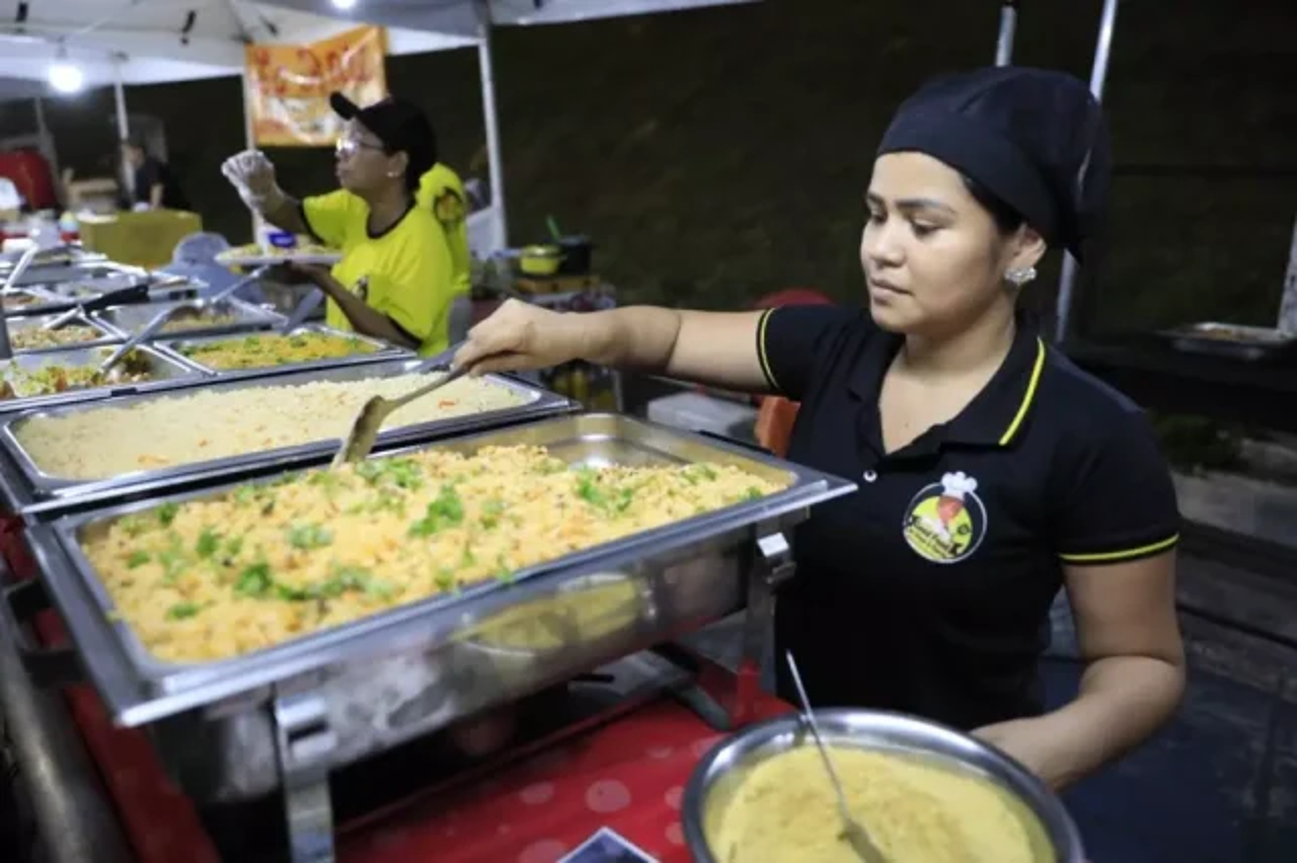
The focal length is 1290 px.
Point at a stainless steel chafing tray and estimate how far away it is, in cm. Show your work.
Location: (432, 633)
Endpoints: (110, 712), (852, 487)
Size in pixels = √((852 − 110)² + (712 − 487)²) = 775 px
Physical size ≈ 45.2 cm
Distance from the camera = focal length × physical size ÷ size in pixels = 1290 × 45.2 ÷ 775 = 75.2 cm
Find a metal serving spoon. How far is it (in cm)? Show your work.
Location: (384, 412)
Endpoints: (333, 460), (459, 347)
Size in pixels = √((459 − 333)² + (460 − 347)²) = 169 px
Physical size ≈ 14.2 cm
Distance from the camera = focal length × physical size ÷ size in pixels = 1290 × 14.2 ÷ 169 = 108.4 cm
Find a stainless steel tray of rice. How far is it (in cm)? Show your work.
Location: (406, 584)
Endpoints: (78, 651), (850, 487)
Size in pixels = √((850 − 78)² + (651 − 487)²) = 789 px
Physical size ≈ 50.4 cm
Distance from the camera = focal length × physical size ÷ size in pixels = 1290 × 50.4 ÷ 789 = 82.4 cm
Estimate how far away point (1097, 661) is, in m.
1.00
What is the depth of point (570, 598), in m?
0.79
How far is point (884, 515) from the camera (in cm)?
104.3
